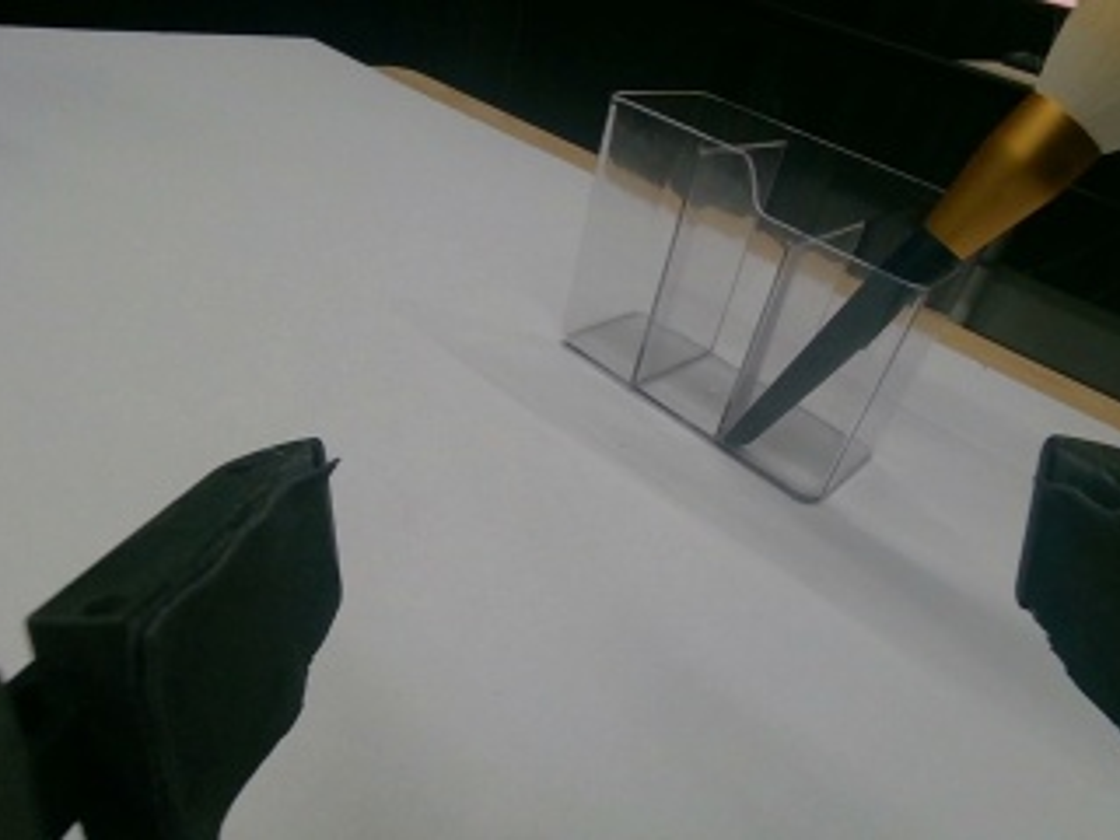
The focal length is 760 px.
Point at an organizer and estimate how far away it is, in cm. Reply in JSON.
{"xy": [750, 218], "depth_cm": 24.3}
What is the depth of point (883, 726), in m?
0.198
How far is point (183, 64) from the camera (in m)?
0.506
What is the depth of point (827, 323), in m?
0.238
